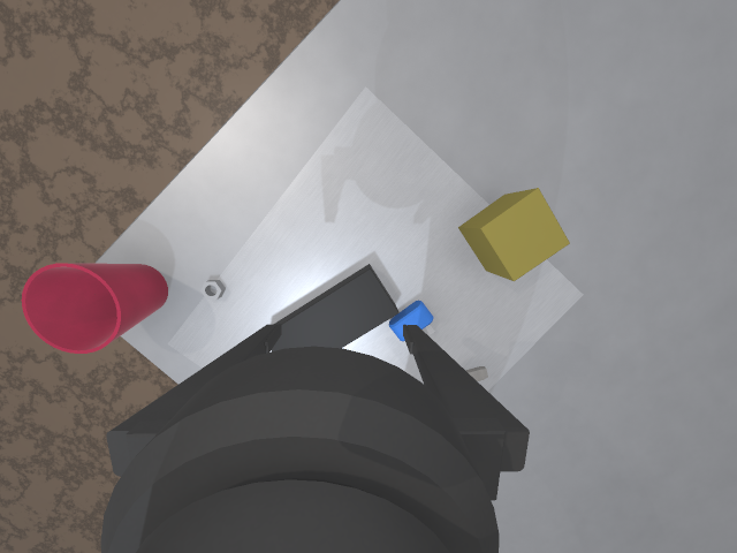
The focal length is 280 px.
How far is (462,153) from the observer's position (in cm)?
28.9

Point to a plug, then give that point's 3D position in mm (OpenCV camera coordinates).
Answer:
[412,317], at (47, 43, 295)

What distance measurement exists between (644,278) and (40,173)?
5.259 ft

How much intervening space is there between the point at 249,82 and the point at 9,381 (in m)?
1.46

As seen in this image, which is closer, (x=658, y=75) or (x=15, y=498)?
(x=658, y=75)

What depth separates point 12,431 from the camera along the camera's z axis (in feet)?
3.68

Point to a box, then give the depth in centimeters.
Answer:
(339,313), 28.3 centimeters

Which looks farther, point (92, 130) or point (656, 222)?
point (92, 130)

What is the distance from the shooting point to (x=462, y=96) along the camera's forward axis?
279mm

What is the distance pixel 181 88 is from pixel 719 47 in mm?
1217

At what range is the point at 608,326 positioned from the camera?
1.088ft

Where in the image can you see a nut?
[207,290]

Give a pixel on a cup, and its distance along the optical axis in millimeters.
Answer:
(88,305), 272 millimeters

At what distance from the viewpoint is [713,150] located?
0.30 m

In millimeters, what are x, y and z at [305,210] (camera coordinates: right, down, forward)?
(-66, -70, 293)

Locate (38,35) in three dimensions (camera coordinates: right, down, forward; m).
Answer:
(-1.034, -0.756, 0.871)

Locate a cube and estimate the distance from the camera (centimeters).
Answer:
(515,234), 24.6 centimeters

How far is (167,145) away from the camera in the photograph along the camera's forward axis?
942 millimetres

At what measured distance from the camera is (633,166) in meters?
0.30

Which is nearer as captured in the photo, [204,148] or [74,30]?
[204,148]

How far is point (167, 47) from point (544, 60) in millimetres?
1144

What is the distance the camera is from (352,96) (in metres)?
0.28
